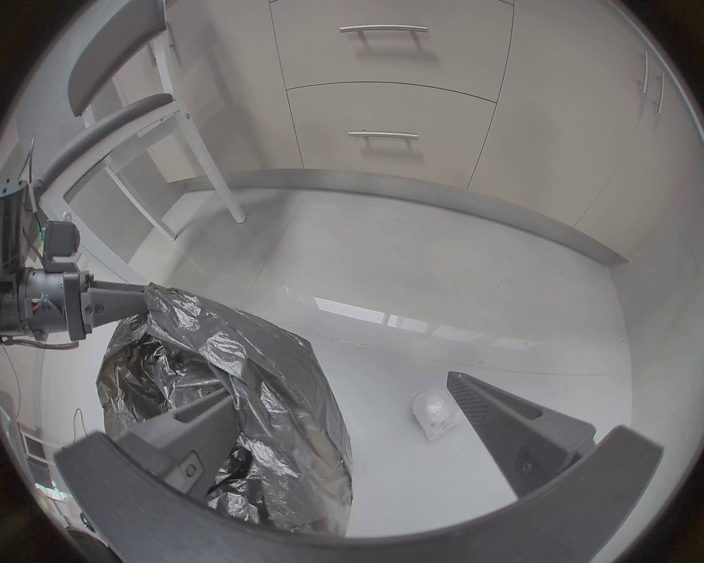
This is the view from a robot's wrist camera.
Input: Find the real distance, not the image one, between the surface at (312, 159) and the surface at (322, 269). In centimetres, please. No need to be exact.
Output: 31 cm
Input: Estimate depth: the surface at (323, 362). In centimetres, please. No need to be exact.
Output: 34 cm
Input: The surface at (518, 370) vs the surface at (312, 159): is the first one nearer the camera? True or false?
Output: true
